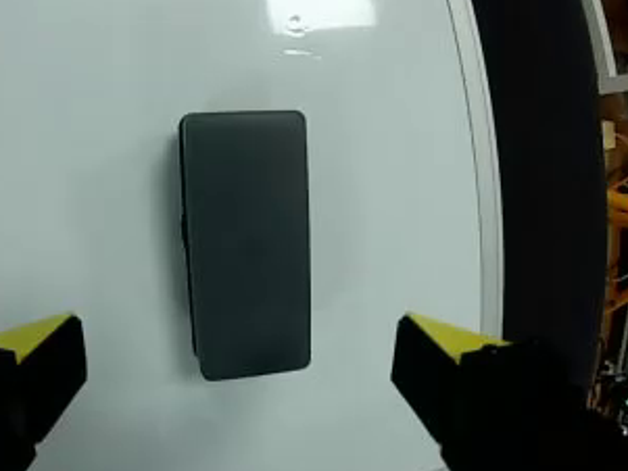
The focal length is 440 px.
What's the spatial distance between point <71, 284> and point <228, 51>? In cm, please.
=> My estimate is 13.5 cm.
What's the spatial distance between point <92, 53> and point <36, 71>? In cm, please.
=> My estimate is 2.9 cm.
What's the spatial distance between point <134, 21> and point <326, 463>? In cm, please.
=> My estimate is 26.7 cm.
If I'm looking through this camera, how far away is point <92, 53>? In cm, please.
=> 16.9 cm.
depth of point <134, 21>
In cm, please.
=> About 17.2 cm from the camera.
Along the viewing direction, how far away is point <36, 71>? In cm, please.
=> I'd estimate 16.3 cm.
